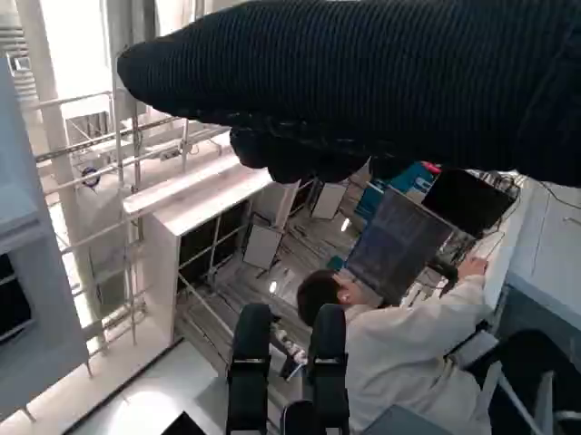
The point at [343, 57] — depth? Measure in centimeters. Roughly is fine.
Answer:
6
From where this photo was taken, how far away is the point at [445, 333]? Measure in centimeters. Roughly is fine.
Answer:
81
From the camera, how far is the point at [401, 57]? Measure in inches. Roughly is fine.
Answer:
2
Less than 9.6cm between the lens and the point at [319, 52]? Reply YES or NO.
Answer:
YES
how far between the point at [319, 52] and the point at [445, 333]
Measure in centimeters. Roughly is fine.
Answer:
87
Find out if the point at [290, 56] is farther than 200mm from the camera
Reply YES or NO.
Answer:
NO
